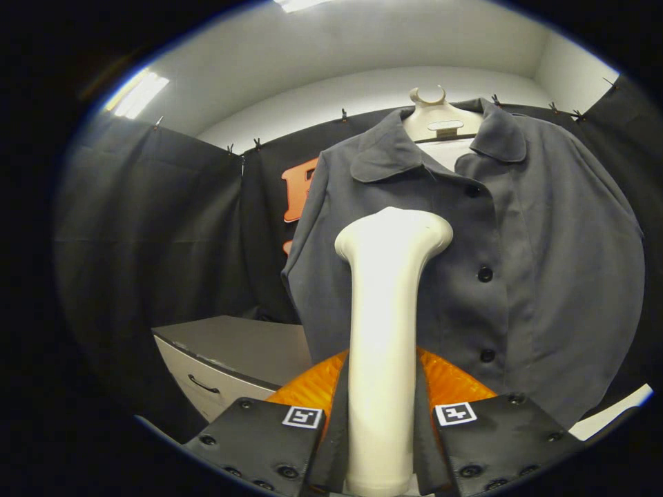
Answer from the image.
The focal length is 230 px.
Input: Which is further off, the garment steamer at (385, 324) or the cabinet at (237, 359)? Answer in a sentence.
Output: Of the garment steamer at (385, 324) and the cabinet at (237, 359), the more distant from the viewpoint is the cabinet.
Input: In this picture, how far from the camera is the spot at pixel (450, 400)? Answer in a sentence.
Output: The depth of the spot at pixel (450, 400) is 0.062 meters.
Input: which one is more distant the spot at pixel (373, 304) or the shirt at (520, 276)
Answer in a sentence.
Output: Depth comparison of the spot at pixel (373, 304) and the shirt at (520, 276): the farther is the shirt at (520, 276).
Input: Estimate how far from the lens the spot at pixel (566, 249) is. Answer in a sentence.
Output: The picture puts the spot at pixel (566, 249) at a depth of 0.134 meters.
Input: When you look at this picture and think about how far things are from the camera, which would you say is nearer, the spot at pixel (359, 379) or the spot at pixel (528, 230)? Answer in a sentence.
Output: Comparing the spot at pixel (359, 379) and the spot at pixel (528, 230), the smaller distance from the camera belongs to the spot at pixel (359, 379).
Input: In this picture, how far from the camera is the spot at pixel (275, 126)? Answer in a sentence.
Output: By my estimate, the spot at pixel (275, 126) is 1.901 meters from the camera.
